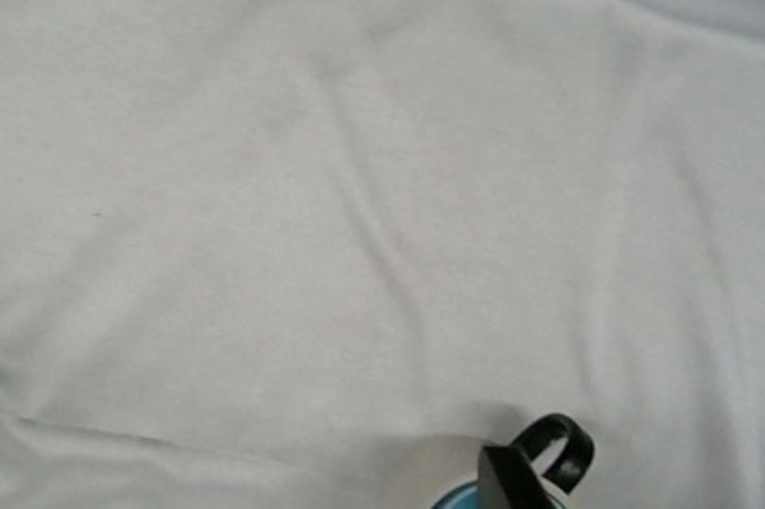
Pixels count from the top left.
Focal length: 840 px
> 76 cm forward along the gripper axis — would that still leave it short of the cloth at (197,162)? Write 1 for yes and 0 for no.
0
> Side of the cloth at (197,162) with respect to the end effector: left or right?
Left
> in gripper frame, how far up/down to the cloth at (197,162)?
3.6 cm up
